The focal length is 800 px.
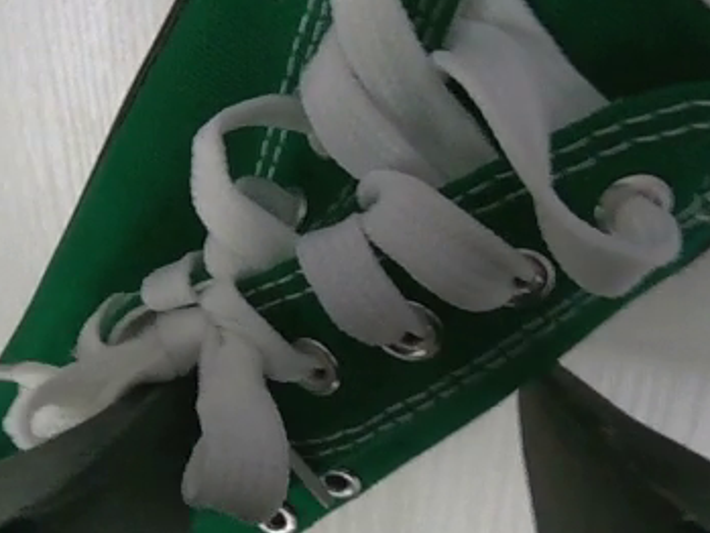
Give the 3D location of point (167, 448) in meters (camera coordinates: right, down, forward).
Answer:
(-0.028, 0.027, 0.119)

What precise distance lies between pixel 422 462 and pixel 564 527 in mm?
63

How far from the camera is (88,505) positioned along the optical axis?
8.8 centimetres

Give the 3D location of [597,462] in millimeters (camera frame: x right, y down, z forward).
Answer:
(31, 25, 101)

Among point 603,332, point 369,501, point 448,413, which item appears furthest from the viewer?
point 369,501

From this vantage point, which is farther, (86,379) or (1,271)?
(1,271)

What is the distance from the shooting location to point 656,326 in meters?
0.15

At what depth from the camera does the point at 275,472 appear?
4.32 inches

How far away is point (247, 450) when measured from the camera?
10.8 centimetres

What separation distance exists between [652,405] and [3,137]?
0.15m

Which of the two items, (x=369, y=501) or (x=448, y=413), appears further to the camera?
(x=369, y=501)

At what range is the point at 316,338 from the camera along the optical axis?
11.4 centimetres

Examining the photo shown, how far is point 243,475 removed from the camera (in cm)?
10.8

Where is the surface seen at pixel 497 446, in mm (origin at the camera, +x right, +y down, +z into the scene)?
(31, 39, 171)

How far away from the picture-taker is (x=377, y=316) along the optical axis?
0.351 ft

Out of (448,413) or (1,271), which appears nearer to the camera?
(448,413)

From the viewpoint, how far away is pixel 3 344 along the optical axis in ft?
0.67

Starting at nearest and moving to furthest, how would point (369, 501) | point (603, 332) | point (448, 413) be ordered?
1. point (448, 413)
2. point (603, 332)
3. point (369, 501)

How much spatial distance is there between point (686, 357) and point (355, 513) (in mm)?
86

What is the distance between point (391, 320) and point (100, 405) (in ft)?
0.16

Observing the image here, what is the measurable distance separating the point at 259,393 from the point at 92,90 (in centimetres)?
8.8

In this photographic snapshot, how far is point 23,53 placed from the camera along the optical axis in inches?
6.69

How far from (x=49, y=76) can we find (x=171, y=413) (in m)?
0.09
